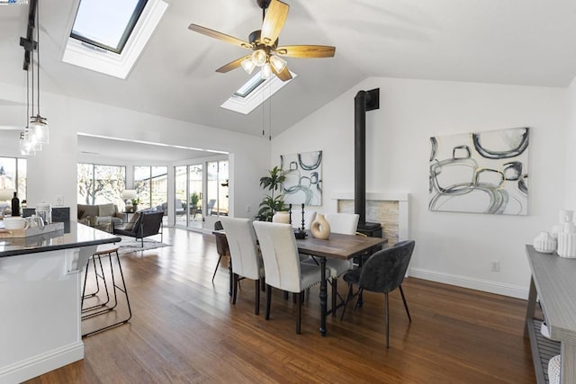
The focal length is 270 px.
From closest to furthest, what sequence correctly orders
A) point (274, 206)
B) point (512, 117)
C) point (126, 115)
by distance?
1. point (512, 117)
2. point (126, 115)
3. point (274, 206)

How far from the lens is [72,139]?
12.1ft

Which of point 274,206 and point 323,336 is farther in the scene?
point 274,206

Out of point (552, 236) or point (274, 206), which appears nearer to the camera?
point (552, 236)

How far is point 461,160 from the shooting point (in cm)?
369

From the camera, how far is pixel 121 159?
30.5 ft

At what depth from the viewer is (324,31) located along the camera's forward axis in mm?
3127

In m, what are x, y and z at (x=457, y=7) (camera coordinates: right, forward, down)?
(1.36, 2.20, -1.48)

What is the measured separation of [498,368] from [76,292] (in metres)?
3.21

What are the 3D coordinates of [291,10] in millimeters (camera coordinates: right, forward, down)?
(32, 2834, -1875)

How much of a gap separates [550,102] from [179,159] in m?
8.74

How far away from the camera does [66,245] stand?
1844mm

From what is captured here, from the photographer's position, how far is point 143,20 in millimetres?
3021

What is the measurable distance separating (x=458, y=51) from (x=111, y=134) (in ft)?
14.9

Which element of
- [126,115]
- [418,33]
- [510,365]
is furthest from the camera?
[126,115]

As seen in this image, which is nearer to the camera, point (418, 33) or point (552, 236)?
point (552, 236)

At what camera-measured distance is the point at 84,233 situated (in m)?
2.32

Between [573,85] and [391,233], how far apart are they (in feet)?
8.70

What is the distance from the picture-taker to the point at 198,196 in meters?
8.49

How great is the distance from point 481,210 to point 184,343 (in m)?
3.74

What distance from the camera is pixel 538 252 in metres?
2.28

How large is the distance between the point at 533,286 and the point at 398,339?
1.26m

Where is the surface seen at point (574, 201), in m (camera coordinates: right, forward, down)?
(2.76, 2.65, 0.10)
